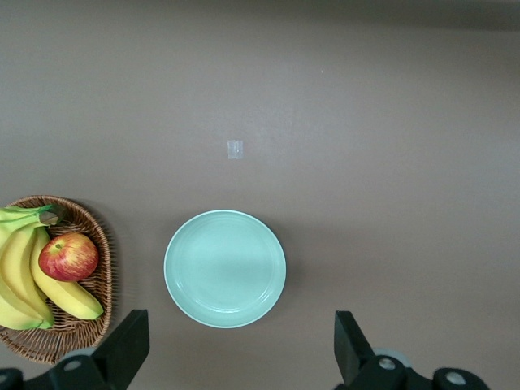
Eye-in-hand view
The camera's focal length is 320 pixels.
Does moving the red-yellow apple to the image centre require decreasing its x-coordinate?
No
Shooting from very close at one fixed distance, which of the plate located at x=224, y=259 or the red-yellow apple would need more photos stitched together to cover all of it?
The plate
